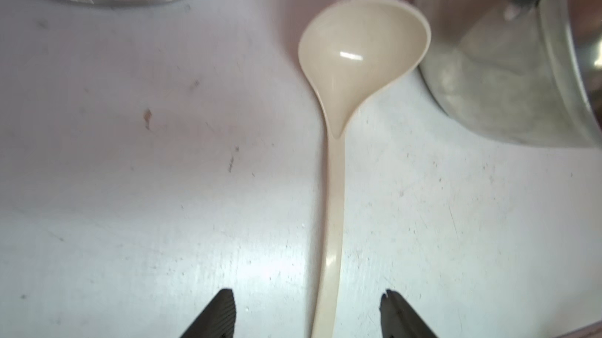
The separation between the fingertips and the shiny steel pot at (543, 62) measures 7.4 in.
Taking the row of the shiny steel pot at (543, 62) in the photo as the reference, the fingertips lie below it.
